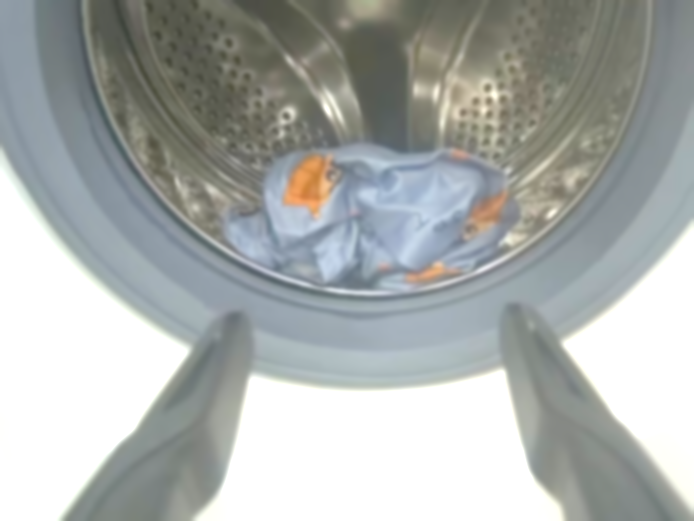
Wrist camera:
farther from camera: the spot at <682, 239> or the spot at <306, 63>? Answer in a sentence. Of the spot at <682, 239> and the spot at <306, 63>, the one farther from the camera is the spot at <306, 63>.
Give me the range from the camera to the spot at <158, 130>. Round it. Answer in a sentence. In this image, the depth of the spot at <158, 130> is roughly 61 centimetres.
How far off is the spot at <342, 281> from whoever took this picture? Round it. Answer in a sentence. The distance between the lens and the spot at <342, 281> is 39 centimetres.
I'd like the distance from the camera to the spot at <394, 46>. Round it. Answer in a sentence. The camera sees the spot at <394, 46> at a depth of 58 centimetres.
